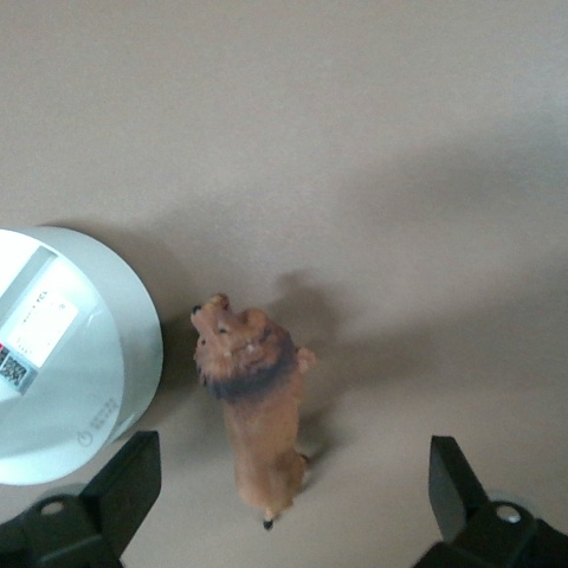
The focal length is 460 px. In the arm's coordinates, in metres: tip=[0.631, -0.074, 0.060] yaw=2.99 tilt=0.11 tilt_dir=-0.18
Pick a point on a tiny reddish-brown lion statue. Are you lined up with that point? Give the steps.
Tiny reddish-brown lion statue: at (252, 401)
Spot straight below the gripper: (317, 404)
Gap right in the picture ≈ -0.013 m
Gap up in the picture ≈ 0.024 m
Picture right, in the arm's axes = (cos(yaw), sin(yaw)) = (cos(2.99), sin(2.99)) = (-0.989, 0.151)
Picture up, in the arm's axes = (-sin(yaw), cos(yaw)) = (-0.151, -0.989)
Move = gap right · picture right + gap up · picture up = -0.013 · (-0.989, 0.151) + 0.024 · (-0.151, -0.989) = (0.009, -0.026) m
New position = tip + move = (0.631, -0.074) + (0.009, -0.026) = (0.640, -0.100) m
Distance to move = √(0.009² + (-0.026)²) = 0.028 m
Lined up (within 0.02 m)? 0.028 ≥ 0.02, so no
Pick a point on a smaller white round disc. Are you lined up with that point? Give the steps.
Smaller white round disc: at (47, 355)
Spot straight below the gripper: (317, 404)
Gap right in the picture ≈ -0.120 m
Gap up in the picture ≈ 0.030 m
Picture right, in the arm's axes = (cos(yaw), sin(yaw)) = (cos(2.99), sin(2.99)) = (-0.989, 0.151)
Picture up, in the arm's axes = (-sin(yaw), cos(yaw)) = (-0.151, -0.989)
Move = gap right · picture right + gap up · picture up = -0.120 · (-0.989, 0.151) + 0.030 · (-0.151, -0.989) = (0.114, -0.048) m
New position = tip + move = (0.631, -0.074) + (0.114, -0.048) = (0.745, -0.122) m
Distance to move = √(0.114² + (-0.048)²) = 0.124 m
Lined up (within 0.02 m)? 0.124 ≥ 0.02, so no
